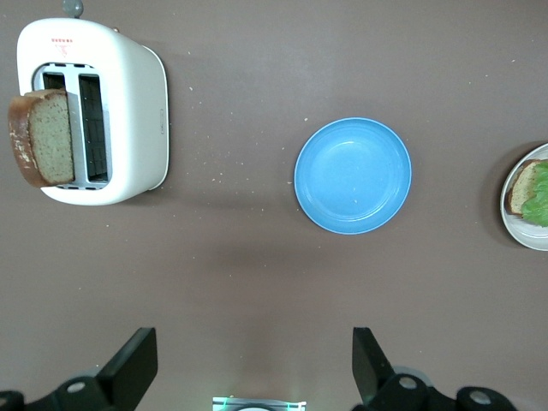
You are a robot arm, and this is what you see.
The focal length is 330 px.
If this image were spun half a turn, would the gripper appear right of the toaster? No.
Bucketing x into two bins where bin 0 is the right half, which does the toaster fall in, column 0 or column 1? Column 1.
